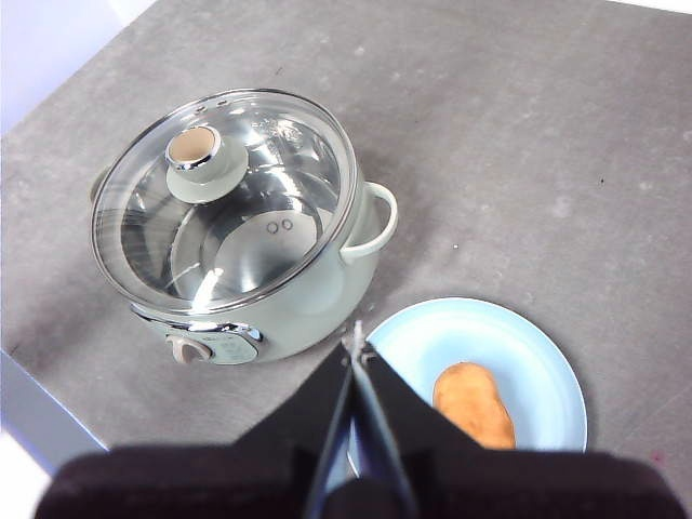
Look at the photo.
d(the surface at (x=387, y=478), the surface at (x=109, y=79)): 86 centimetres
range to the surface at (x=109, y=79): 78 centimetres
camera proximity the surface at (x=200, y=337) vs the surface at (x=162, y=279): The surface at (x=200, y=337)
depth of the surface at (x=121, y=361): 52 centimetres
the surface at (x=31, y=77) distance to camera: 77 centimetres
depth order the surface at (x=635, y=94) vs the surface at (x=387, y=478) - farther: The surface at (x=635, y=94)
